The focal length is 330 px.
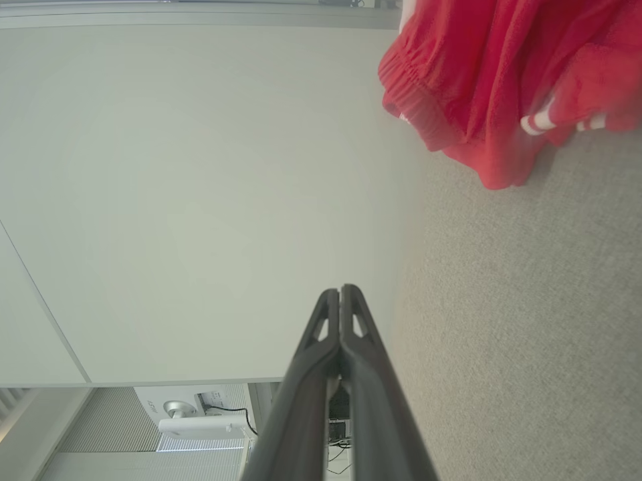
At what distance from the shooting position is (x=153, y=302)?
0.86m

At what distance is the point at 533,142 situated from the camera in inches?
6.38

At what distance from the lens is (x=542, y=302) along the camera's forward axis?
17.7cm

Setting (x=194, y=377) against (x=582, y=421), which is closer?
(x=582, y=421)

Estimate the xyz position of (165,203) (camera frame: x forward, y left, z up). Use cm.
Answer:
(73.4, 34.0, 8.1)

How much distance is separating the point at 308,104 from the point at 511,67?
56.8 cm

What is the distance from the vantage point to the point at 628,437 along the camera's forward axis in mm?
128

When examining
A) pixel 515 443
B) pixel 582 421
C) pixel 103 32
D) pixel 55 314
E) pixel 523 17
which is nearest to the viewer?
pixel 523 17

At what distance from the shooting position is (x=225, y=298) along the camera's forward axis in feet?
2.84

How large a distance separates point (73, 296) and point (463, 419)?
3.052ft

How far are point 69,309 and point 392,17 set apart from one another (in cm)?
100.6

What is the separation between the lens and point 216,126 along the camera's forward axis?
2.181 feet

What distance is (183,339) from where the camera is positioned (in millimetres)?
925

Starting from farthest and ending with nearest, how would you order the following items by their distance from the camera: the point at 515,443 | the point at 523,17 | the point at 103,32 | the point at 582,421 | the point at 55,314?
the point at 55,314, the point at 103,32, the point at 515,443, the point at 582,421, the point at 523,17

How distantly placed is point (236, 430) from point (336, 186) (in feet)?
4.36

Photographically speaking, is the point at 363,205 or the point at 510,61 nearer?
the point at 510,61

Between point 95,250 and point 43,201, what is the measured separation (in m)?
0.15

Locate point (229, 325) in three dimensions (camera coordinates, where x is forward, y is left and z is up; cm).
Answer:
(90.4, 24.7, -22.9)

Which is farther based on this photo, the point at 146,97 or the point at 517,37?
the point at 146,97

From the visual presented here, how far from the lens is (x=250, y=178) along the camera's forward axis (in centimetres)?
72.0

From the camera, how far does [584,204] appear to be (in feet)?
0.48

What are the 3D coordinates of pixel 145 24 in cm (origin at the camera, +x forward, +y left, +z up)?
(57.4, 30.7, 37.9)

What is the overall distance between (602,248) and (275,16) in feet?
2.13
